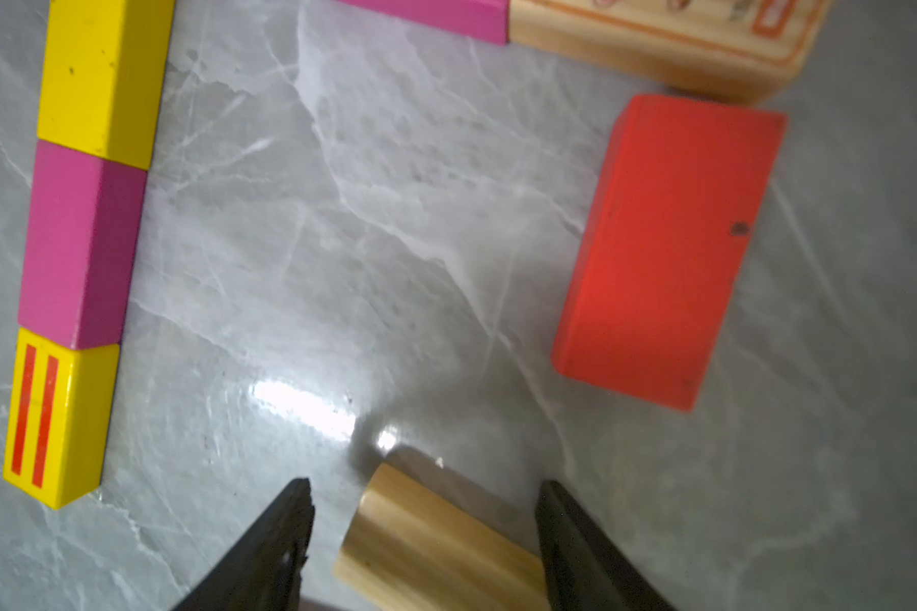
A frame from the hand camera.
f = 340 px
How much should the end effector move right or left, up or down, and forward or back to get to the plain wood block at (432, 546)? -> Should be 0.2 cm to the right, 0.7 cm down and 0.7 cm back.
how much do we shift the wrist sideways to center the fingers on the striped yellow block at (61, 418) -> Best guess: 12.7 cm to the left.
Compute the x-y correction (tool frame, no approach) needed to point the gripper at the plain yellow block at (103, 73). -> You'd go 9.8 cm to the left and 10.0 cm up.
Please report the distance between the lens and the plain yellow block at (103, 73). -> Estimated at 10.4 cm.
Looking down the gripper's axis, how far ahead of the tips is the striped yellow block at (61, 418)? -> About 2.6 cm.
